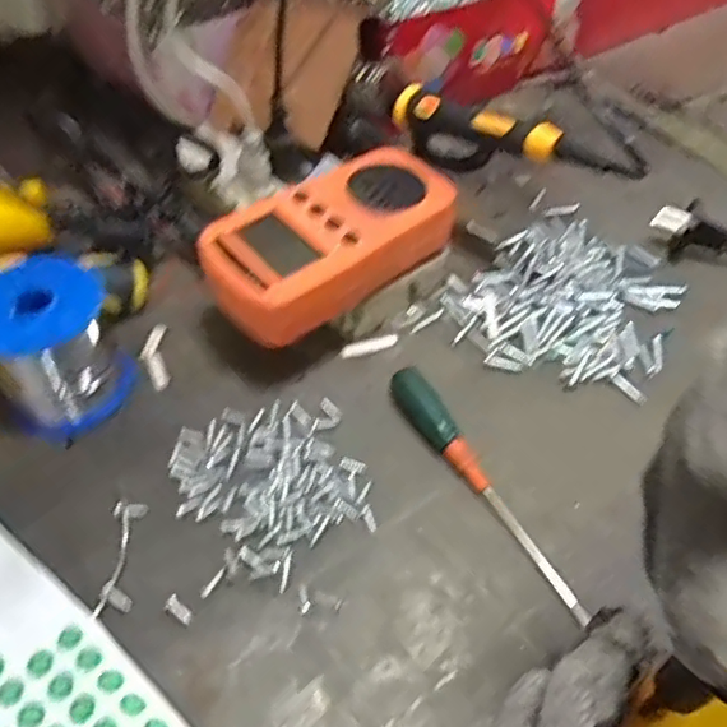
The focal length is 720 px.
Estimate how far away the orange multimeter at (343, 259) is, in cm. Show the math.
Endpoints: (215, 302), (452, 183)
True size ≈ 13.5 cm
Apparent size = √((452 − 215)² + (302 − 183)²) = 265 px
Depth = focal length × true size ÷ apparent size = 720 × 13.5 ÷ 265 = 36.7 cm
